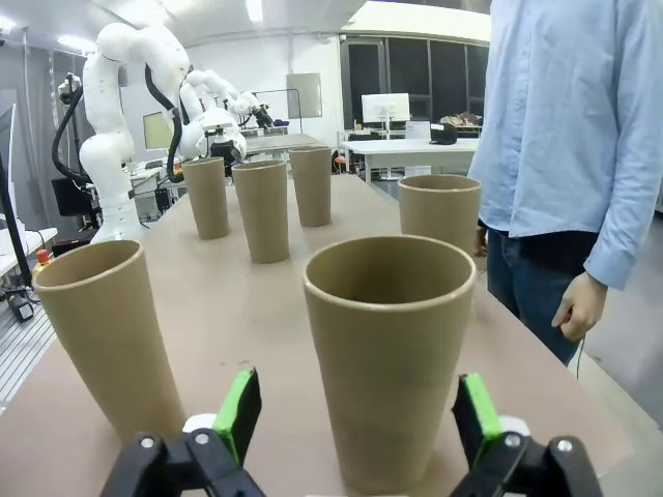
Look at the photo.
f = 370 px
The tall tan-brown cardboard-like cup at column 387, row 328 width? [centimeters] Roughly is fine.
Approx. 7 cm
